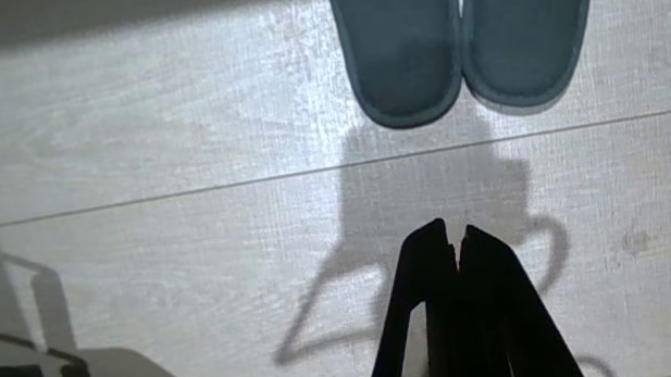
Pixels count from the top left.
[request] What's the z-distance of the spot at pixel 290,247 from the camera?
[reply] That's 20.7 inches.
[request] What's the z-distance of the spot at pixel 32,216 from the camera?
[reply] That's 21.6 inches.
[request] What's the z-distance of the spot at pixel 491,73 from the camera?
[reply] That's 18.9 inches.
[request] What's the z-distance of the spot at pixel 272,61 from the camera?
[reply] That's 20.3 inches.
[request] What's the z-distance of the spot at pixel 189,338 from the camera?
[reply] That's 21.3 inches.
[request] What's the z-distance of the spot at pixel 380,125 from the camera?
[reply] That's 20.1 inches.
